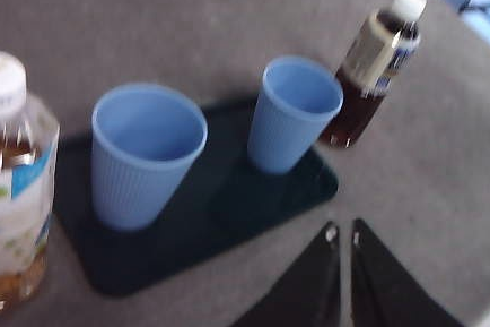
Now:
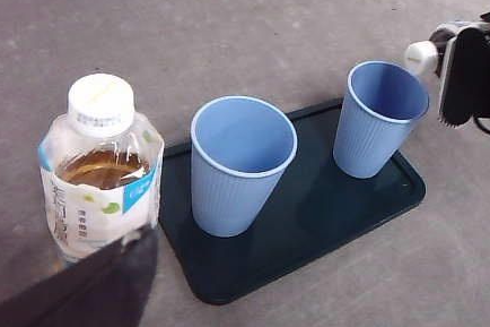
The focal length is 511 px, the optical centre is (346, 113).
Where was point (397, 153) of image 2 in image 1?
[312, 149]
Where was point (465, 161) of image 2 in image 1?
[377, 158]
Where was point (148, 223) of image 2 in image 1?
[40, 213]
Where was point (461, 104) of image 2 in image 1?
moved
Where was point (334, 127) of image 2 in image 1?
[249, 121]
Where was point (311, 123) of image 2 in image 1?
[225, 117]
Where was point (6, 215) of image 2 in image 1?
out of view
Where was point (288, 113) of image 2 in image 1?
[201, 105]
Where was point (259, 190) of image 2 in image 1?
[165, 182]
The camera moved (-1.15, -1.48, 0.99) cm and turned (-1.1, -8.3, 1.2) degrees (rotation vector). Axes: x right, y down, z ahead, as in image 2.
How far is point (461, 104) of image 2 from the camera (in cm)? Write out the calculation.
Match in image 1: it moved, so can't triangulate
Depth ≈ 40.8 cm
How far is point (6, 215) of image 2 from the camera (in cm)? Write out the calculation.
Match in image 1: out of view, so can't triangulate
Depth ≈ 41.8 cm
